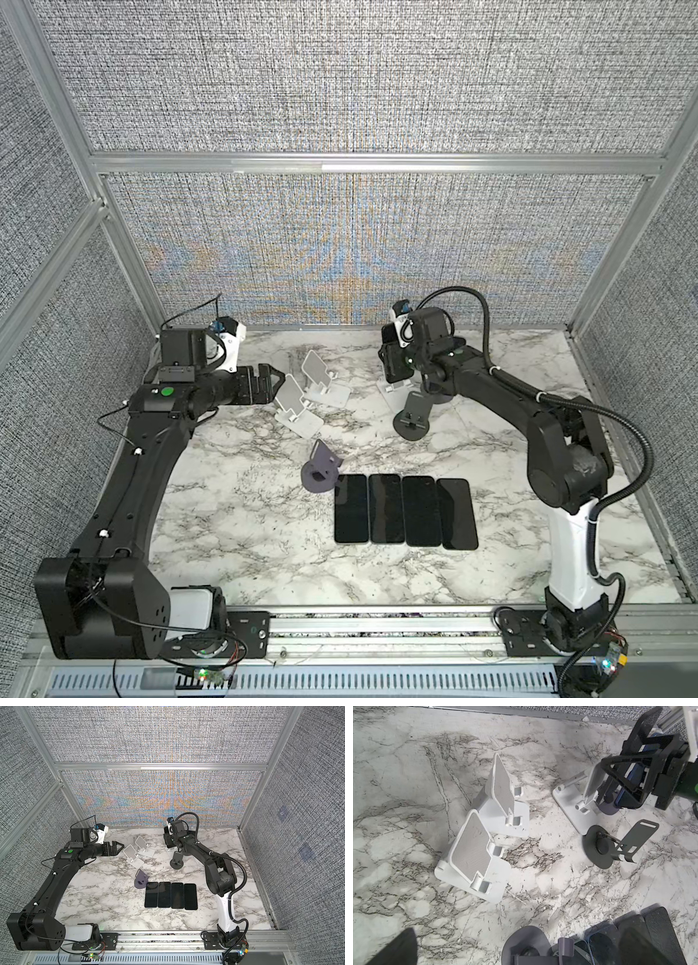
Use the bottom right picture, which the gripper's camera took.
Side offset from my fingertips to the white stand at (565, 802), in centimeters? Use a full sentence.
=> Centering the tool tip on the white stand at (565, 802) calls for a sideways translation of 10.6 cm to the right.
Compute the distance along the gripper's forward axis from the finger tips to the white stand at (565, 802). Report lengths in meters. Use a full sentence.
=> Counting only the direction the gripper points, the white stand at (565, 802) is ahead of the jaw tips by 0.354 m.
